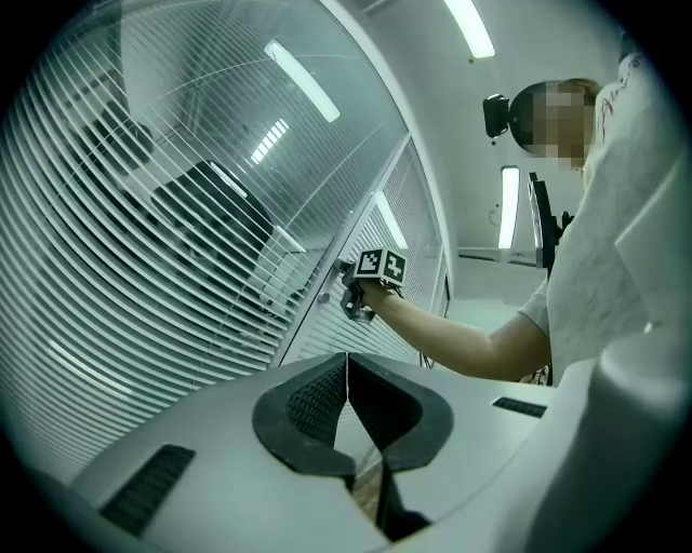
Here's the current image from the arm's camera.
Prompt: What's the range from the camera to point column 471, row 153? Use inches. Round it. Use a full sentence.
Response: From the viewpoint of this photo, point column 471, row 153 is 60 in away.

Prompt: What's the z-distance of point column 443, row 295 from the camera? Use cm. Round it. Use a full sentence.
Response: From the lens, point column 443, row 295 is about 210 cm away.

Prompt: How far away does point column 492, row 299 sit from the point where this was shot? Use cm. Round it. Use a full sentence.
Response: Point column 492, row 299 sits 219 cm from the camera.

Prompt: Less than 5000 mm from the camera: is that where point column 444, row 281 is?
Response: Yes.

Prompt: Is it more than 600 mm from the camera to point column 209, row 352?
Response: No.

